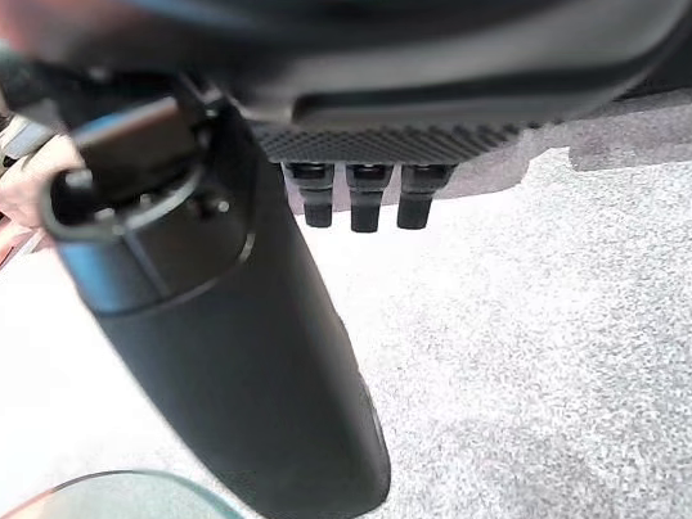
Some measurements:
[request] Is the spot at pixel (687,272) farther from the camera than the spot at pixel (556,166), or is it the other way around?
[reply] the spot at pixel (556,166)
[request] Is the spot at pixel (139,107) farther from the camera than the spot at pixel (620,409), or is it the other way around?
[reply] the spot at pixel (620,409)
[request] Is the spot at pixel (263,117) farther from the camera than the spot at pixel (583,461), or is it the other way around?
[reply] the spot at pixel (583,461)
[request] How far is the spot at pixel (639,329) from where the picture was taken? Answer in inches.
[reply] around 17.9 in
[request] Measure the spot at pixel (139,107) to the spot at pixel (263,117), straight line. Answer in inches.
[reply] around 0.7 in
